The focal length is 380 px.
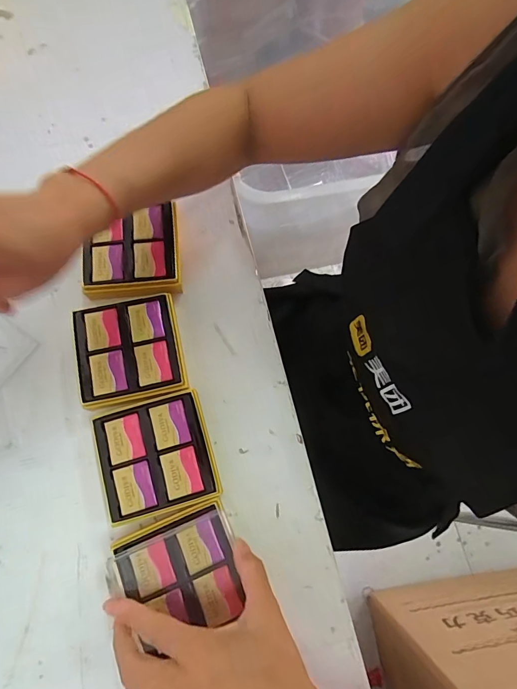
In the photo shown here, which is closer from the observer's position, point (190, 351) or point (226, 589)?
point (226, 589)

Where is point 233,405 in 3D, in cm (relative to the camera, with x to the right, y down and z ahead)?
(-2.5, 6.1, 37.5)

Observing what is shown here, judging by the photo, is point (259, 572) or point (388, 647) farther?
point (388, 647)

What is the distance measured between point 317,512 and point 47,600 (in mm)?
251

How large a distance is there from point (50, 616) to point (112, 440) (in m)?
0.159

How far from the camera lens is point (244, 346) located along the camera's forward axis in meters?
0.391

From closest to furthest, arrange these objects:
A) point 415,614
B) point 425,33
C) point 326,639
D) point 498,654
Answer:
point 425,33 → point 326,639 → point 498,654 → point 415,614

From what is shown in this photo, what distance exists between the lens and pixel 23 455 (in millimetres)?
349

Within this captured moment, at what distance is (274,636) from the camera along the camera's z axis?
0.253 metres

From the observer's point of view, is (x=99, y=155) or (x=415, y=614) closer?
(x=99, y=155)

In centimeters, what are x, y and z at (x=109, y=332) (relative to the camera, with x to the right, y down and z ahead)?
(-14.3, -1.1, 35.7)

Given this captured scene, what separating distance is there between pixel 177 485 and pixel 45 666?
186mm

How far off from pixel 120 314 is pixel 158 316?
37mm

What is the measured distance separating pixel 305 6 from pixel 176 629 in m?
0.945

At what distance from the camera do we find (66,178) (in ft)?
0.847

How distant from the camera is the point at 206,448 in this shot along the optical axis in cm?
34.2

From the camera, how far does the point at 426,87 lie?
0.297m

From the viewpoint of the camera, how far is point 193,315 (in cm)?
40.0

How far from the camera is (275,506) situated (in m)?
0.351

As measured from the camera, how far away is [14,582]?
32.2 centimetres

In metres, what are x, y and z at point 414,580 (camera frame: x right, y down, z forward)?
(0.428, 0.652, 1.045)

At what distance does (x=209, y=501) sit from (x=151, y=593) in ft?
0.274

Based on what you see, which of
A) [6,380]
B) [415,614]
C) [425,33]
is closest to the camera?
[425,33]
